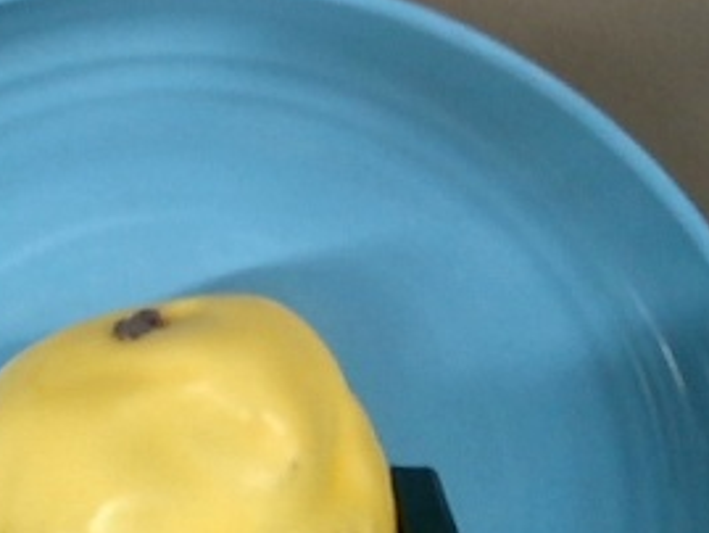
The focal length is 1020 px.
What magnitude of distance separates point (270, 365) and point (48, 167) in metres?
0.055

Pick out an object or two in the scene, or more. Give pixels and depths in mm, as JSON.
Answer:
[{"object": "potato", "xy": [180, 521], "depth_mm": 126}]

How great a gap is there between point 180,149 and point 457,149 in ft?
0.144

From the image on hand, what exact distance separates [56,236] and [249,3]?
51 mm

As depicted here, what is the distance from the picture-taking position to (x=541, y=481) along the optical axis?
179 millimetres

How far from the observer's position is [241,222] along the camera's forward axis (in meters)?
0.167

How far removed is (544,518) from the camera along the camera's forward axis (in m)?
0.181

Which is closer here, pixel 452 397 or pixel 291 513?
pixel 291 513

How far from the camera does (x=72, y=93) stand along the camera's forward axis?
0.509 ft

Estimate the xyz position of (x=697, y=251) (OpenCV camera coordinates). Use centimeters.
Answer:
(5.0, -0.3, 15.7)

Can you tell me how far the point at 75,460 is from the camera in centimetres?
12.7

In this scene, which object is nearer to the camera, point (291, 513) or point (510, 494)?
point (291, 513)

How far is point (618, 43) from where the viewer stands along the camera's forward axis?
172mm

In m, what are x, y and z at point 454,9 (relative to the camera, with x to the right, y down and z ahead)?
(0.017, -0.043, 0.168)

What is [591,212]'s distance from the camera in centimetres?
16.2

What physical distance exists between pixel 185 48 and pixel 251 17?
12 millimetres

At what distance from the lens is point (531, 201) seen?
0.164 m
